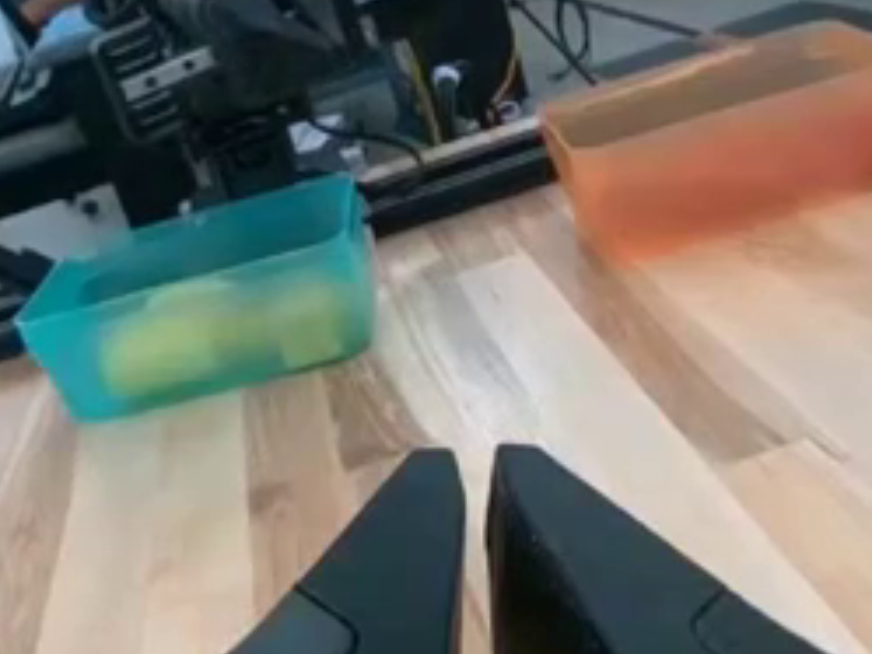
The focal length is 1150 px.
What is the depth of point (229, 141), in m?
0.733
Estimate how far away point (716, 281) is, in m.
0.558
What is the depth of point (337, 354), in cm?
60.8
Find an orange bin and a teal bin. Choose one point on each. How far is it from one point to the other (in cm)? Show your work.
Orange bin: pixel (758, 127), depth ~ 60.3 cm
Teal bin: pixel (222, 302), depth ~ 59.7 cm
Offset in the image plane ~ 29.7 cm
Depth offset = 60.3 - 59.7 = 0.6 cm
Total distance = sqrt(offset in the image plane**2 + depth offset**2) = sqrt(29.7**2 + 0.6**2) = 29.7 cm
